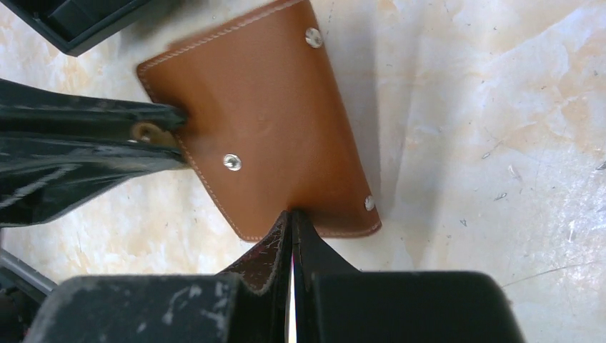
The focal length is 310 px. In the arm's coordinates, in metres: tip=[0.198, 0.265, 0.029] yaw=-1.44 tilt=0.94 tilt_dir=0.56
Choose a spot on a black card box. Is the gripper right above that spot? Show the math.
Black card box: pixel (74, 23)
Spot straight below the gripper: (313, 210)
Gap right in the image ≈ -0.148 m
Gap up in the image ≈ 0.113 m
Image right, in the arm's axes = (cos(yaw), sin(yaw)) = (cos(-1.44), sin(-1.44)) = (0.130, -0.991)
Image up, in the arm's axes = (-sin(yaw), cos(yaw)) = (0.991, 0.130)
Move = gap right × image right + gap up × image up = -0.148 × (0.130, -0.991) + 0.113 × (0.991, 0.130) = (0.093, 0.161) m
Target = tip + move = (0.198, 0.265) + (0.093, 0.161) = (0.291, 0.426) m
Length of the move = √(0.093² + 0.161²) = 0.186 m
Lined up (within 0.02 m)? 0.186 ≥ 0.02, so no
